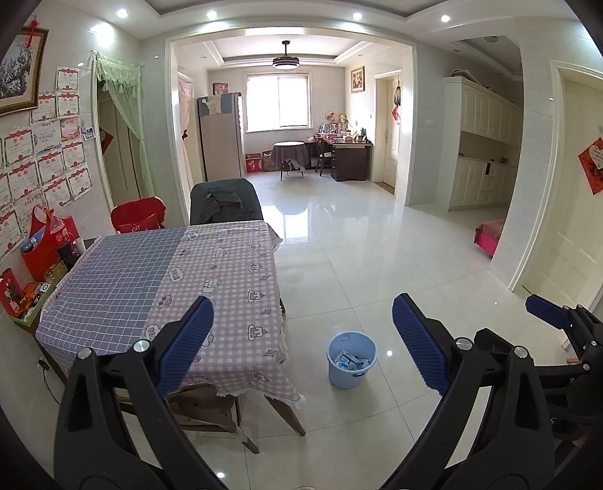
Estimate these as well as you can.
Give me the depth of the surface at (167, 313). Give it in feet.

2.0 ft

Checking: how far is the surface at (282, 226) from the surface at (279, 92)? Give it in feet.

12.4 ft

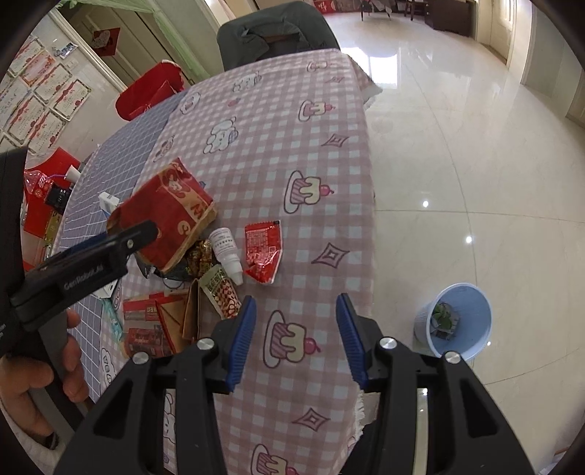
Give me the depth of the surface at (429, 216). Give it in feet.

2.9 ft

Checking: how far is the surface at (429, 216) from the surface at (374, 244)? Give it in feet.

2.9 ft

